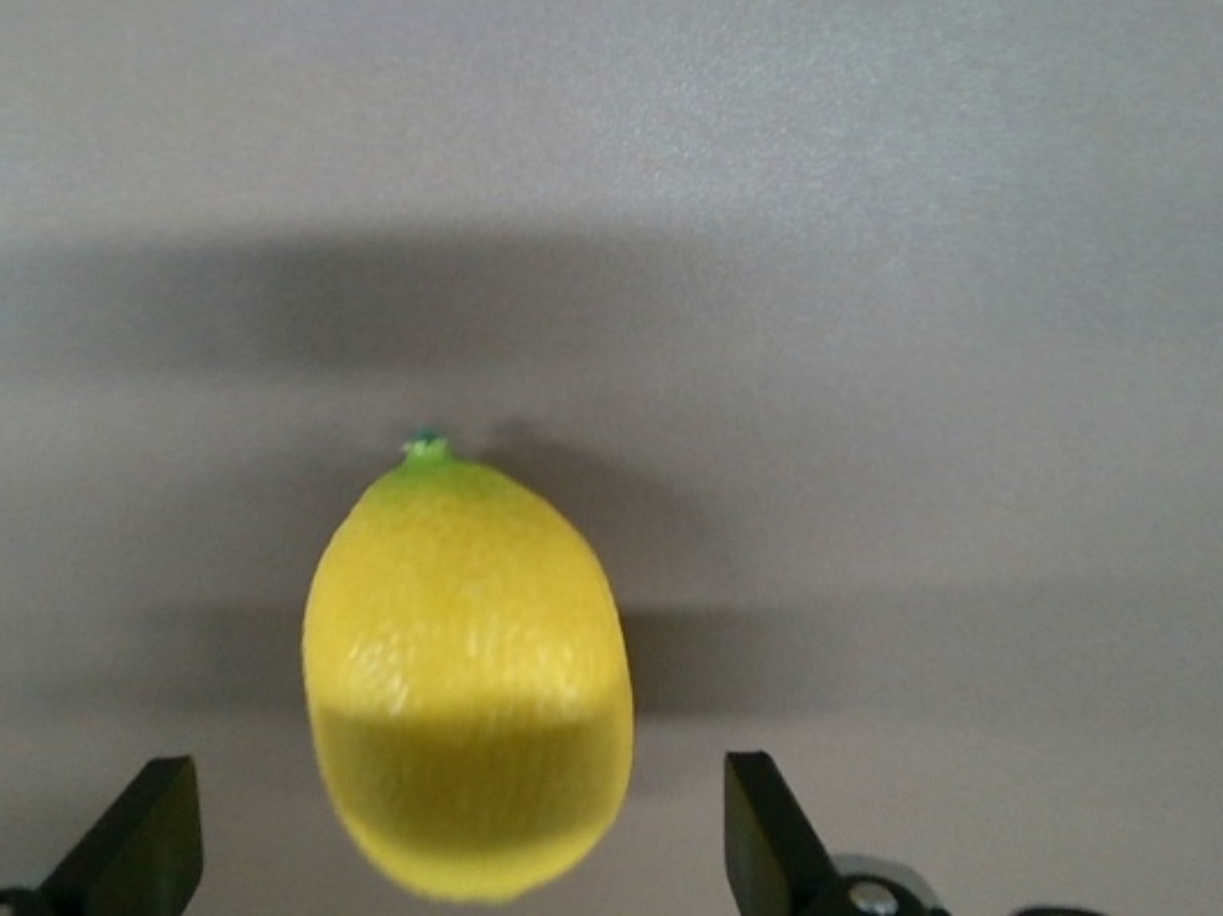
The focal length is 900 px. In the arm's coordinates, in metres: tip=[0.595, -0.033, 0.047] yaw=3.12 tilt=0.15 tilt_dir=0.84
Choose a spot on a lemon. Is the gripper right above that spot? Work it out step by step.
Lemon: pixel (469, 672)
Where the gripper would land: (463, 766)
Gap right in the image ≈ 0.003 m
Gap up in the image ≈ 0.021 m
Image right, in the arm's axes = (cos(yaw), sin(yaw)) = (cos(3.12), sin(3.12)) = (-1.000, 0.022)
Image up, in the arm's axes = (-sin(yaw), cos(yaw)) = (-0.022, -1.000)
Move = gap right · image right + gap up · image up = 0.003 · (-1.000, 0.022) + 0.021 · (-0.022, -1.000) = (-0.003, -0.021) m
Target = tip + move = (0.595, -0.033) + (-0.003, -0.021) = (0.592, -0.054) m
Length of the move = √((-0.003)² + (-0.021)²) = 0.021 m
Lined up (within 0.02 m)? 0.021 ≥ 0.02, so no
